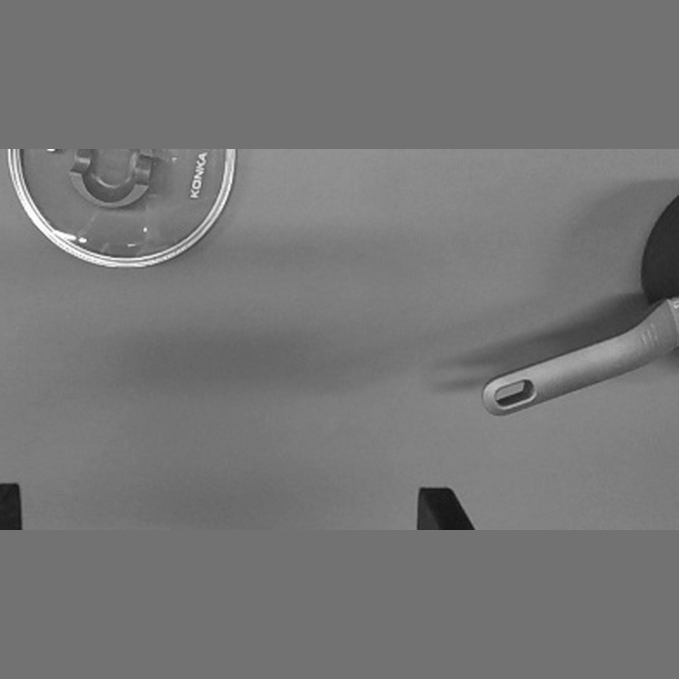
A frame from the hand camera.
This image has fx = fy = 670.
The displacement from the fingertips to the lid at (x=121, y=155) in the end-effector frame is 9.1 cm to the left, 9.9 cm up and 31.8 cm forward.
